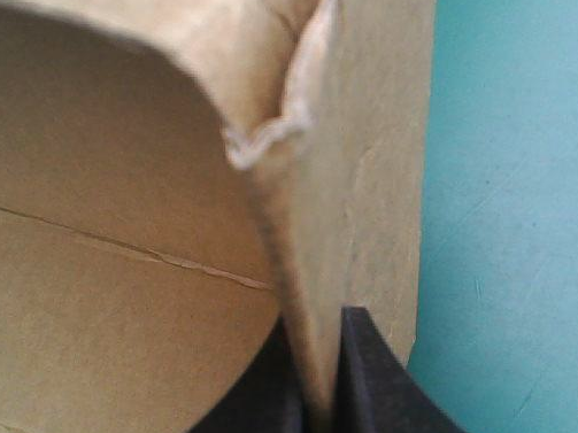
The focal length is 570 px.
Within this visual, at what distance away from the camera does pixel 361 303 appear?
118mm

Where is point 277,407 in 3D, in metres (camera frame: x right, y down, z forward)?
(-0.002, 0.027, 0.081)

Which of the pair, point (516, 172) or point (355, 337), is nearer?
point (355, 337)

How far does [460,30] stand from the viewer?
12.58 inches

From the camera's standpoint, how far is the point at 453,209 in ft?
0.957

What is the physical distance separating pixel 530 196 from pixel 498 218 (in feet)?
0.063

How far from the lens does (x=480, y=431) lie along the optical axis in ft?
0.852

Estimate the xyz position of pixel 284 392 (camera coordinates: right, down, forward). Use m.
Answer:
(-0.001, 0.026, 0.085)

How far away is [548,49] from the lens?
300 mm

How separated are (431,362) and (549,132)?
0.132 m

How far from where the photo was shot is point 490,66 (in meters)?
0.308

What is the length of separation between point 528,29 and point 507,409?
20.0 centimetres

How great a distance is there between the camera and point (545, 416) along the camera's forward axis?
0.830ft

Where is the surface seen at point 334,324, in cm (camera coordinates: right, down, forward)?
(0.8, 1.9, 10.3)

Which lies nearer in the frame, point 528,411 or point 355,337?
point 355,337

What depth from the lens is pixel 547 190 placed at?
280mm

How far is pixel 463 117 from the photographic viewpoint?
0.304 m

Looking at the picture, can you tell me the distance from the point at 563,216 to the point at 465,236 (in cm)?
4.7

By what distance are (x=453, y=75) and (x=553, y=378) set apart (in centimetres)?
16.5

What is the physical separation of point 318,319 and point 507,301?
8.09 inches
